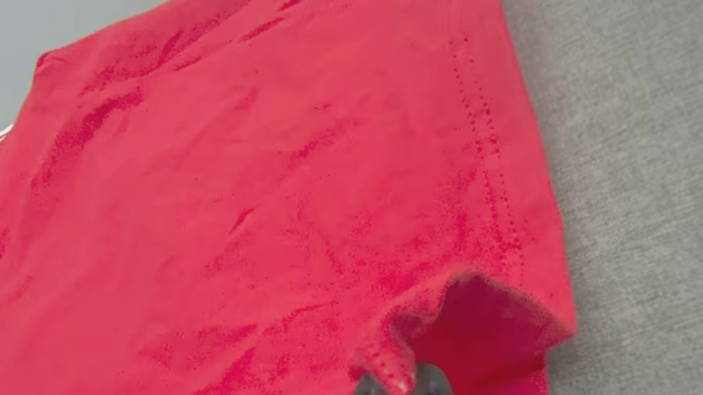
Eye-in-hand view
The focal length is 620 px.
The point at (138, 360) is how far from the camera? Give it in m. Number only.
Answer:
0.225
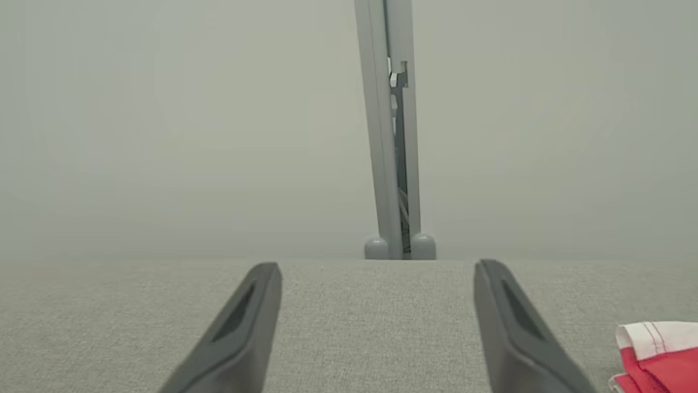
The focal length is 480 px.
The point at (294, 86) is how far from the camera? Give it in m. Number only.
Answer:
0.704
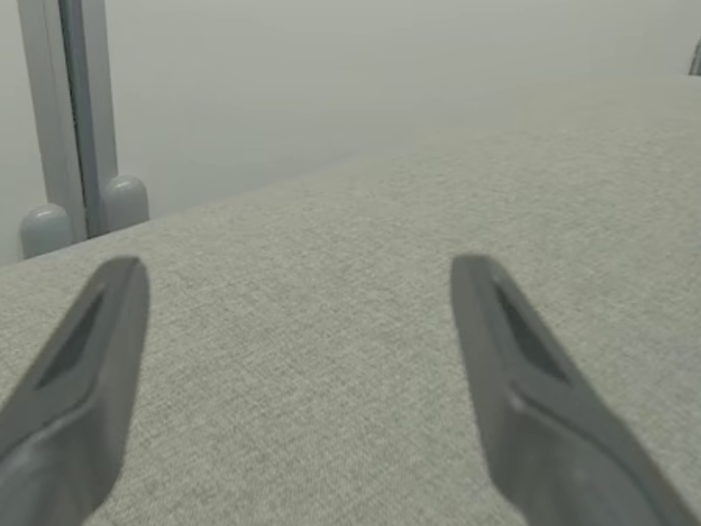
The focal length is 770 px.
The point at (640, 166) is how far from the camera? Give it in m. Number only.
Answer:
0.390
